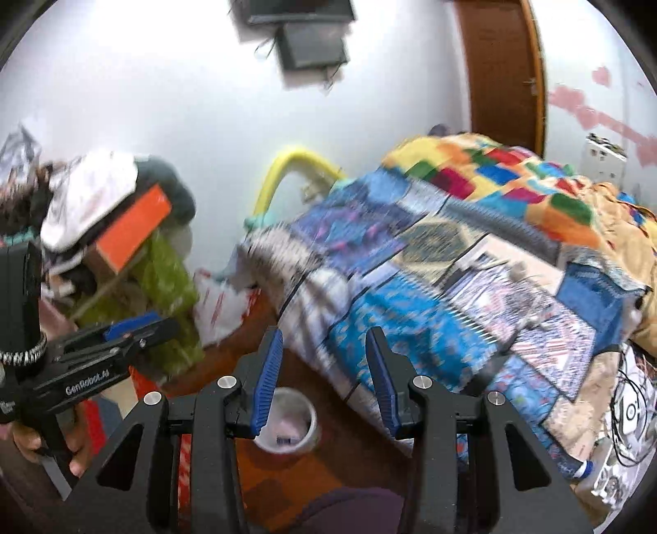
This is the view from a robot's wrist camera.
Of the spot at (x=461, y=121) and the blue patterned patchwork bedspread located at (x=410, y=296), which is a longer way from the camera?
spot at (x=461, y=121)
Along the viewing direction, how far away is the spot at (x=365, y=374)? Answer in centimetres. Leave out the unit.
41.5
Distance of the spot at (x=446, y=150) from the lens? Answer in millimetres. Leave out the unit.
782
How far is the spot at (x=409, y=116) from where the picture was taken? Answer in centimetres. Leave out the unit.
166.8
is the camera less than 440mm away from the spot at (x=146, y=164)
no
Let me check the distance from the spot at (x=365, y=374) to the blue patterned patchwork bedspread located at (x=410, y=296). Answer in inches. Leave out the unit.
6.4
